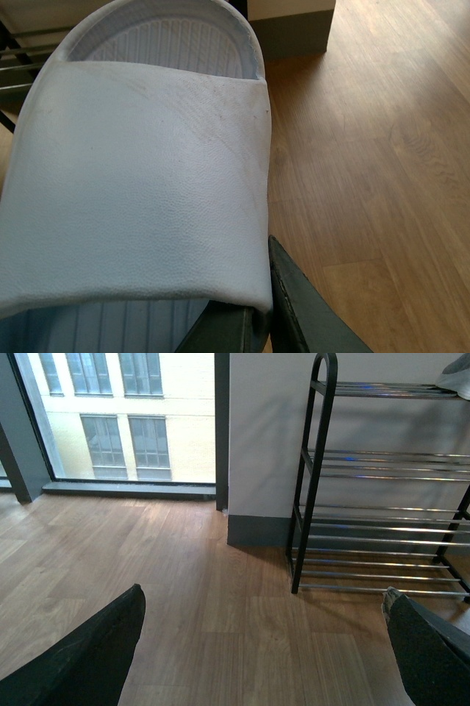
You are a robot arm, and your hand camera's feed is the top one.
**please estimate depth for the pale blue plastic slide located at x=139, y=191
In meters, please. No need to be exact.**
0.07 meters or so.

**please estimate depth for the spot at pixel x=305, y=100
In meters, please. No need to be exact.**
0.72 meters or so.

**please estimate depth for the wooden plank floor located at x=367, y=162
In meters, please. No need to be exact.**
0.61 meters or so.

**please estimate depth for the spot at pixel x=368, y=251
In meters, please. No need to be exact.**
0.51 meters or so.

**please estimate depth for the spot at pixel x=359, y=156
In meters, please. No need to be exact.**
0.62 meters or so.

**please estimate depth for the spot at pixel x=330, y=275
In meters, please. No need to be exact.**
0.49 meters or so.

